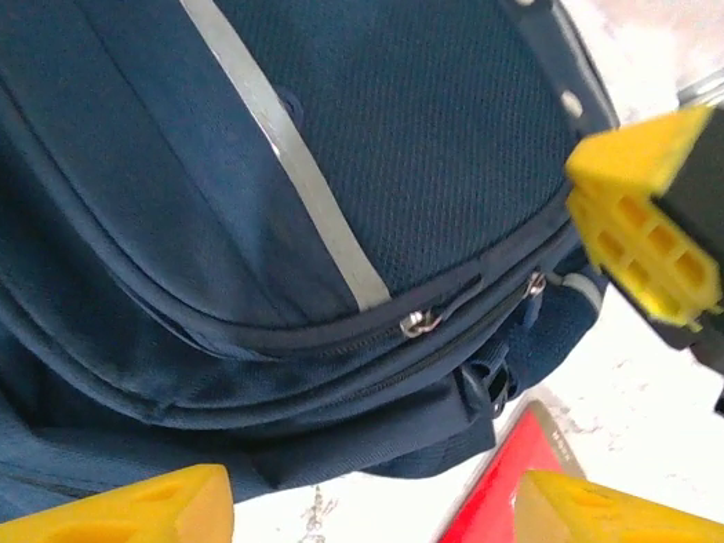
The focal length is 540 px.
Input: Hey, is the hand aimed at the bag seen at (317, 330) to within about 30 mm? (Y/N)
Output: Y
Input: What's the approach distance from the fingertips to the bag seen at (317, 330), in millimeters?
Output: Around 62 mm
